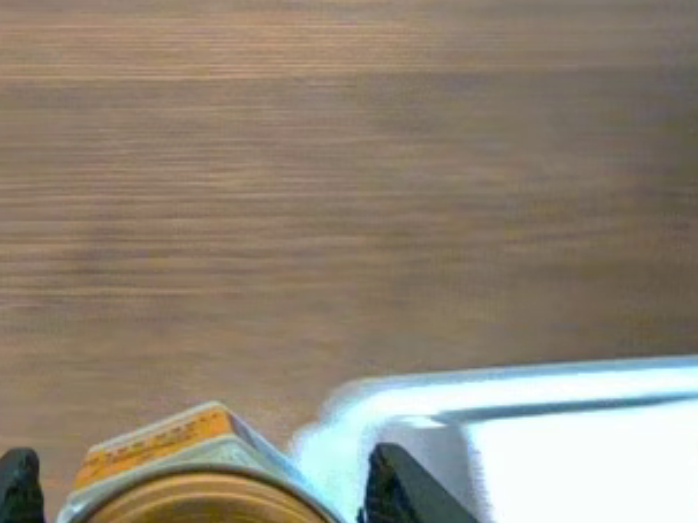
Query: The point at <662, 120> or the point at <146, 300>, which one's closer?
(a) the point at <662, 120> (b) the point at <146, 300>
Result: b
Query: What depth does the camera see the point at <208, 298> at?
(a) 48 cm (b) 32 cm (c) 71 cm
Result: b
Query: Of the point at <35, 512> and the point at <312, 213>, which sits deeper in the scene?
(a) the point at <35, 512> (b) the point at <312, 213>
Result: b
